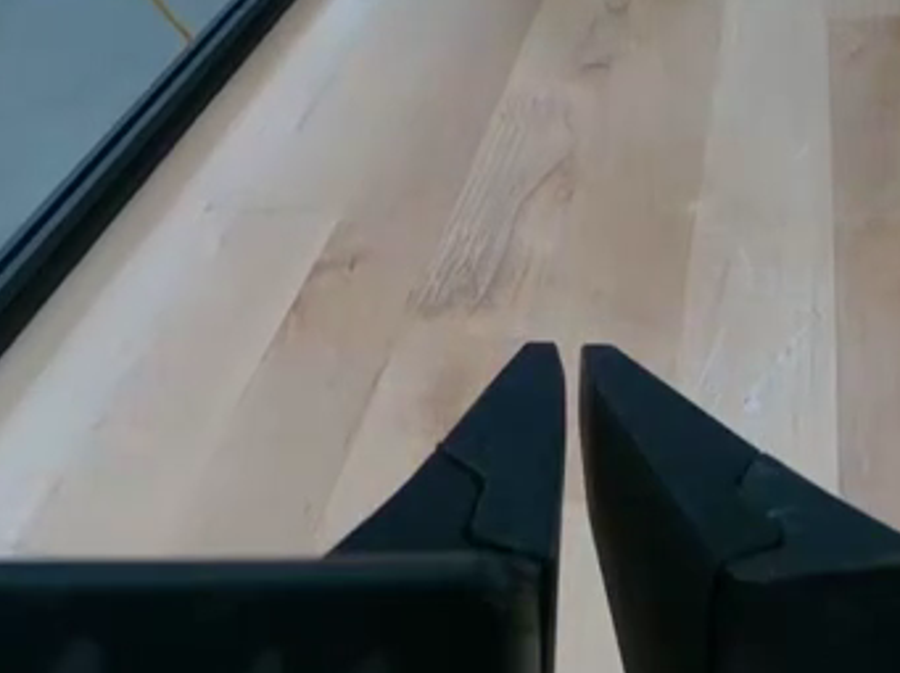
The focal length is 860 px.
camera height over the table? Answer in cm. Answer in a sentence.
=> It's 21.5cm up.
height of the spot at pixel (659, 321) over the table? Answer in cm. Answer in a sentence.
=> It's 0.0cm up.
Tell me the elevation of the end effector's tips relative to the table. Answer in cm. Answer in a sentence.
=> I'd estimate 12.6cm.
